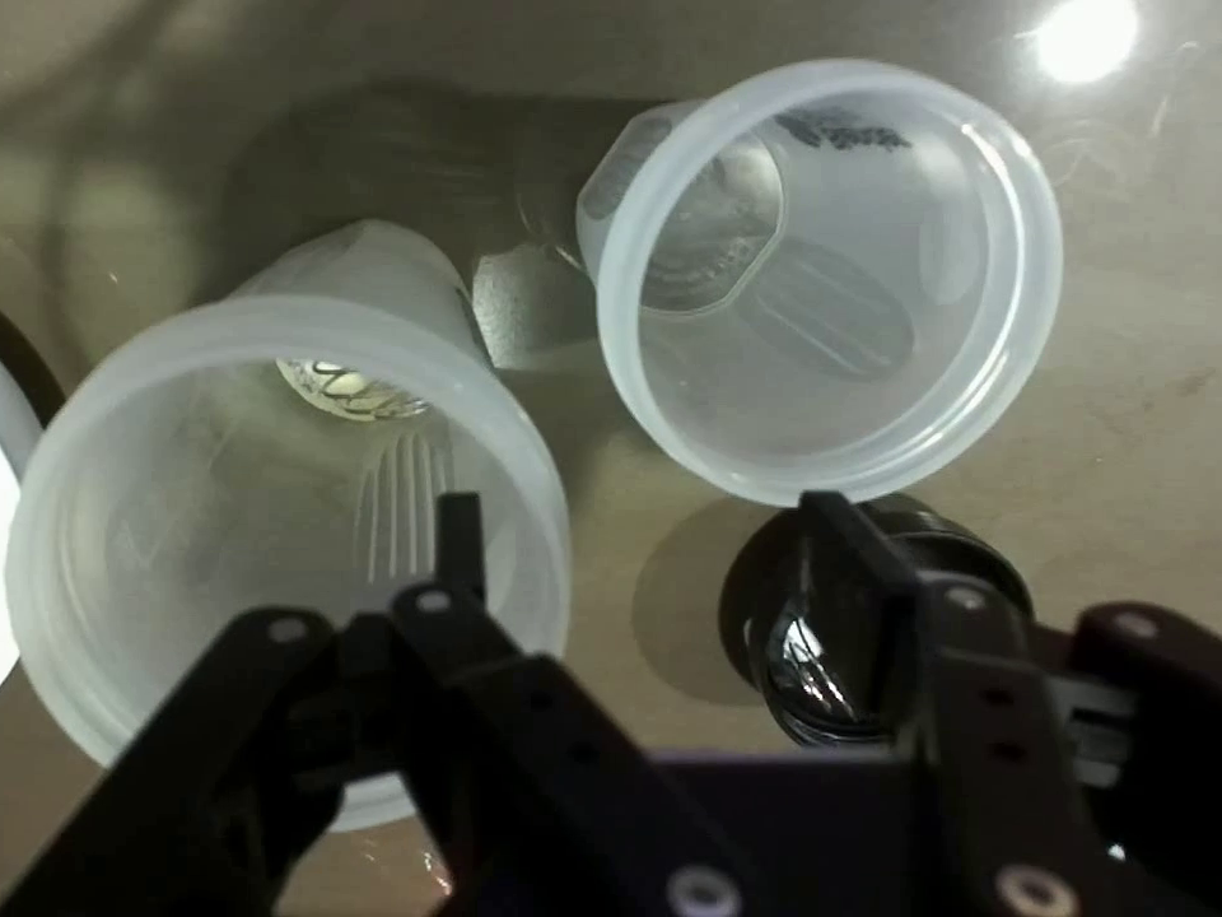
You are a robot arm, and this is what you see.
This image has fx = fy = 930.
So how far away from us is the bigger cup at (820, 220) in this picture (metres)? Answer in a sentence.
The bigger cup at (820, 220) is at a depth of 0.285 metres.
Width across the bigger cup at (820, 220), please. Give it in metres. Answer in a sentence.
The bigger cup at (820, 220) is approximately 0.091 metres in width.
